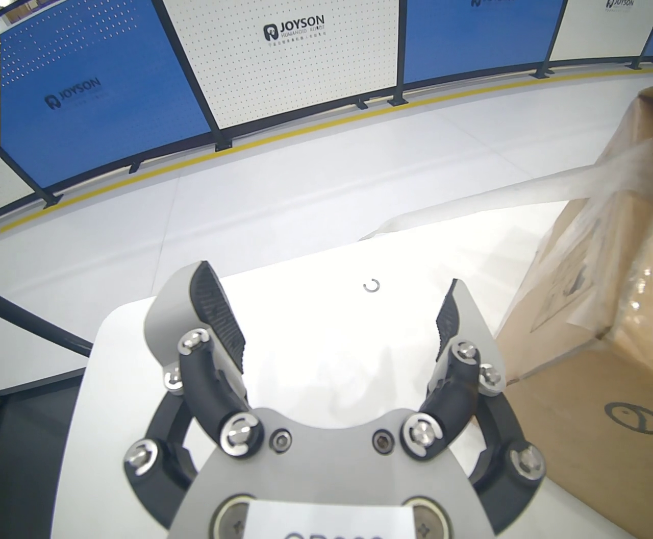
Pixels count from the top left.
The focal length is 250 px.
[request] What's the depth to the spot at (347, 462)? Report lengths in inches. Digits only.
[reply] 2.1
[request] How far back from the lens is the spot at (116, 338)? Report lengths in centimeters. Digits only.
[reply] 27.8
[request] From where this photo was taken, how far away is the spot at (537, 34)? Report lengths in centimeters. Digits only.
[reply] 176.8
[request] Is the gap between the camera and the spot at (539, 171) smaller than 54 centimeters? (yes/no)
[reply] no
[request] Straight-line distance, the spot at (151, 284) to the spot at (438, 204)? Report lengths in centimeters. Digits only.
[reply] 146.5
